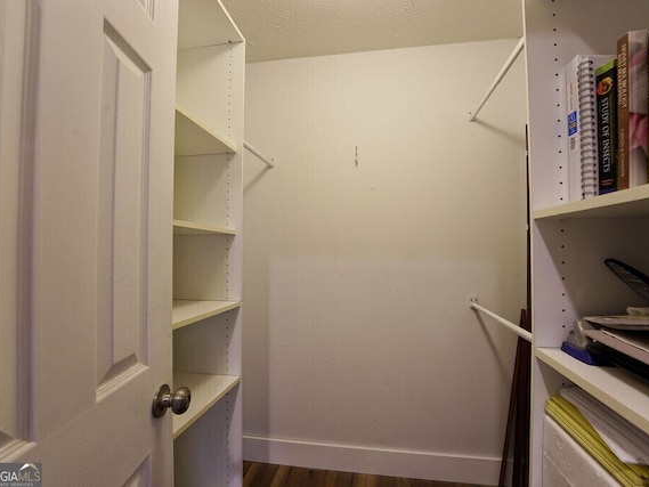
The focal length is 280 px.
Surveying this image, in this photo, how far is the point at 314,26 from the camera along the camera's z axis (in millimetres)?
1474

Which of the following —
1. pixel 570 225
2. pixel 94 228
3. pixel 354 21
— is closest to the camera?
pixel 94 228

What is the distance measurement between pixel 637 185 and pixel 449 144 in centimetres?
111

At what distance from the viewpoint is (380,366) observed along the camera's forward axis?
5.19 ft

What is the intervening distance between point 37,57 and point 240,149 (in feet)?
2.79

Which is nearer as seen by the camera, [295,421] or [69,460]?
[69,460]

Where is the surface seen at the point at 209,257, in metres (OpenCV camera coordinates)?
(-0.50, 0.06, 1.26)

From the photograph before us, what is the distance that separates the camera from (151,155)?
640mm

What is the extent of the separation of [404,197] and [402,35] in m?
0.87

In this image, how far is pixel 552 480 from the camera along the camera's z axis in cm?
65

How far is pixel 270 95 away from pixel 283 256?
100cm

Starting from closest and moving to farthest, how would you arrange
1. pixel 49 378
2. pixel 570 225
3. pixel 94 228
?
1. pixel 49 378
2. pixel 94 228
3. pixel 570 225

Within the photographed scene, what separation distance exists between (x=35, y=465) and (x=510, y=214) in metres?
1.83

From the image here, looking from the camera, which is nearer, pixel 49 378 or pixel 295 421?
pixel 49 378

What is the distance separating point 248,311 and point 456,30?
1955 millimetres

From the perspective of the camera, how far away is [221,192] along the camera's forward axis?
124 centimetres

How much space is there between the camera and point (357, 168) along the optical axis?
1646mm

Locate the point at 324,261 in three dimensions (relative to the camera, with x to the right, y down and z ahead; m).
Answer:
(0.00, 0.11, 1.67)

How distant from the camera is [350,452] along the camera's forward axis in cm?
157

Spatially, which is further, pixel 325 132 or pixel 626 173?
pixel 325 132

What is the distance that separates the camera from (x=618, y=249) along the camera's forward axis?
70cm

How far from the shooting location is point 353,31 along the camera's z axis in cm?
149

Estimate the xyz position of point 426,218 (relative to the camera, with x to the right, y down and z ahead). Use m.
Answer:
(0.58, -0.14, 1.57)
